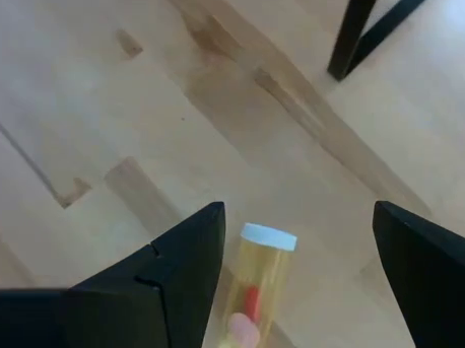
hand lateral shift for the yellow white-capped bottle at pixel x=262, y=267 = Left 1.8 centimetres.
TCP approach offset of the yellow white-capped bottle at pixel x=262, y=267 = 4.1 centimetres.
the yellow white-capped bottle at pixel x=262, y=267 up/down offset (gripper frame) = Down 5.3 centimetres.
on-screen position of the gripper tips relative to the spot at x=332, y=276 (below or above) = Above.
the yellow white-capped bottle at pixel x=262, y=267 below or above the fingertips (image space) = Below.
